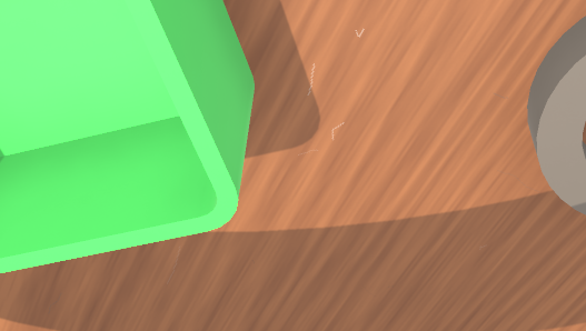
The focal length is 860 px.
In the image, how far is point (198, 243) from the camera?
0.456 meters

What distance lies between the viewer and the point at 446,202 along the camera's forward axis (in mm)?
431

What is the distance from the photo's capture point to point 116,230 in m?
0.347

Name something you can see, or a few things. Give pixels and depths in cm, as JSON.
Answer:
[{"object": "bin", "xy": [42, 80], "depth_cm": 39.2}]

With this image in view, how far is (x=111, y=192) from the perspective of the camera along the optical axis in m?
0.369

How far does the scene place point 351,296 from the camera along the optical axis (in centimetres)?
47.6

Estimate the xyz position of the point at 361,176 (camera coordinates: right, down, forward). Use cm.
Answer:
(3.4, 0.5, 42.2)

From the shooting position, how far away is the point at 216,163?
32.0 centimetres

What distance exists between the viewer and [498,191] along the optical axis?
0.425 metres

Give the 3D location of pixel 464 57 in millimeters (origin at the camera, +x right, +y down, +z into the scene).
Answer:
(76, -48, 377)

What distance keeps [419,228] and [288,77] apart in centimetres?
11.3

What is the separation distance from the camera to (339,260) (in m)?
0.459
